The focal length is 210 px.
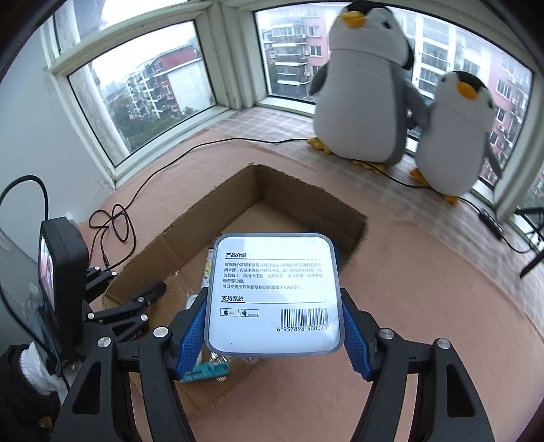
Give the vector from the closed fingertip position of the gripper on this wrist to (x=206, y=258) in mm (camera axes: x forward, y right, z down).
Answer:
(116, -81, -10)

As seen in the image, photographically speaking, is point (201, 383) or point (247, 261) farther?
point (201, 383)

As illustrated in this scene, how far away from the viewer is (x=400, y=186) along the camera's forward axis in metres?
0.295

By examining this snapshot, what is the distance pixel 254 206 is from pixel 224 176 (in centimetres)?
10.4

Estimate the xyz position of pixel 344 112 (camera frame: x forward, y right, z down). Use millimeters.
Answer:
(276, 112, -194)

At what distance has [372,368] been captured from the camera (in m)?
0.058

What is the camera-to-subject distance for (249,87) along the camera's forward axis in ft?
1.612

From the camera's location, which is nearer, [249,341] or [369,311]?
[249,341]

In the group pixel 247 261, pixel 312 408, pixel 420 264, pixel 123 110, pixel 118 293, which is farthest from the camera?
pixel 123 110

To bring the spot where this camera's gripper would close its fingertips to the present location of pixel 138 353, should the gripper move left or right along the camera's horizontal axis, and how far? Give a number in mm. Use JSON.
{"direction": "left", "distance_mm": 50}

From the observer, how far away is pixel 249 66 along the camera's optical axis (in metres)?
0.436

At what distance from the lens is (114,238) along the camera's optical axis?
1.016 ft

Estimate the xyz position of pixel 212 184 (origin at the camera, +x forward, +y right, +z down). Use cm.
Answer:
(34.5, -10.5, -9.0)

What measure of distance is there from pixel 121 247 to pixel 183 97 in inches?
17.32

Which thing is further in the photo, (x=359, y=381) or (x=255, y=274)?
(x=359, y=381)

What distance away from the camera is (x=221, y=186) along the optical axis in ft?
0.795

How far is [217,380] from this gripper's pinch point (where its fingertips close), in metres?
0.127

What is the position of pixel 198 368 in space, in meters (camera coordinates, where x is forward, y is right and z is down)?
(0.157, -0.069, 0.122)

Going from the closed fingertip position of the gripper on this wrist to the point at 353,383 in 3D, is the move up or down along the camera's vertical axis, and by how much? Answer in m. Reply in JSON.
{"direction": "down", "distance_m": 0.107}

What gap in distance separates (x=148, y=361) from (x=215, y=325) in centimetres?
4.0

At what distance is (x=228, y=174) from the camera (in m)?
0.354

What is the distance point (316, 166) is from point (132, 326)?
34.7 centimetres

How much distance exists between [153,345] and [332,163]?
0.360 m

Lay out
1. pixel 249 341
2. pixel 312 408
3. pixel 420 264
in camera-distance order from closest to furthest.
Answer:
pixel 249 341 → pixel 312 408 → pixel 420 264

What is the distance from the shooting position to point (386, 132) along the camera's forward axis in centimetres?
26.1

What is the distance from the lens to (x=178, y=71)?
0.394m

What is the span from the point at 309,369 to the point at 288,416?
55 millimetres
